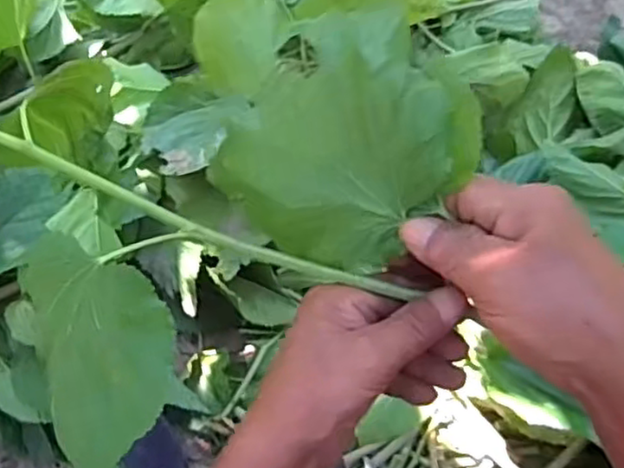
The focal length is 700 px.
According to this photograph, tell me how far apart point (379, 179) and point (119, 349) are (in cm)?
15.6

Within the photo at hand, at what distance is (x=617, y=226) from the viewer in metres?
0.803

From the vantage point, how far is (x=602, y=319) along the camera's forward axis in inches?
11.62

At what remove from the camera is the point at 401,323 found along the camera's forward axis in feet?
1.137

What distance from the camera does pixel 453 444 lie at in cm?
80.1

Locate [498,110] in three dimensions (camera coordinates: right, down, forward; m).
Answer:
(0.246, -0.161, 0.987)

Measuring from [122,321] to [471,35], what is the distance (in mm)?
834

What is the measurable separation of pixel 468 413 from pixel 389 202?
1.681 feet

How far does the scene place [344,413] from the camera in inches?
12.85

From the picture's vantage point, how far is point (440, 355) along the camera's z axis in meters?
0.381

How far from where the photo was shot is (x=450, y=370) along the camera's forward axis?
0.385 meters

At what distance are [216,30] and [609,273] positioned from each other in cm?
22.8

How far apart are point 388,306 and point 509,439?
1.595ft

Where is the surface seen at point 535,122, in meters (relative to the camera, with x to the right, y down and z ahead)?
(0.287, -0.140, 0.963)

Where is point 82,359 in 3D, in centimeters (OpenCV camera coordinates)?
(-12.2, 6.7, 35.3)

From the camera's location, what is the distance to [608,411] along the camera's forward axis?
0.311 metres

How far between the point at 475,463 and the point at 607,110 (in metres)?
0.470

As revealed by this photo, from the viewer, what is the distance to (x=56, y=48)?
942 millimetres
